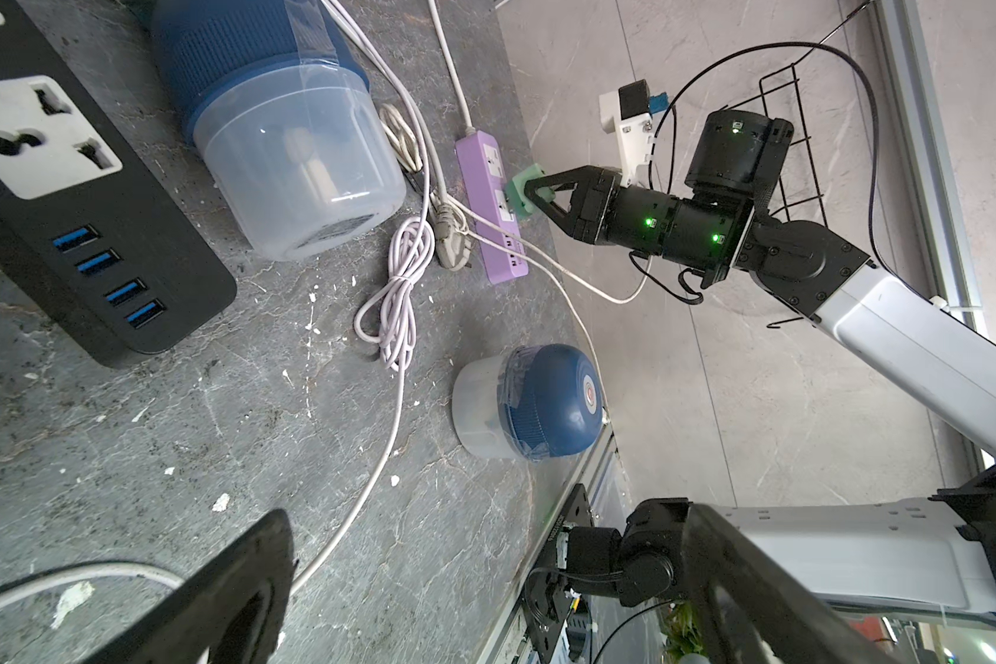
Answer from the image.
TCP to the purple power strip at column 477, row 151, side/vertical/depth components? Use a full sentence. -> The hand-frame displacement from the fingertips to the purple power strip at column 477, row 151 is 13 millimetres left, 38 millimetres up and 405 millimetres forward.
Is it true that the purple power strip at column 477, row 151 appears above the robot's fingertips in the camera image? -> Yes.
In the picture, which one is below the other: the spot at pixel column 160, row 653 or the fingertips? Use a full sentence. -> In the picture, the spot at pixel column 160, row 653 is below the fingertips.
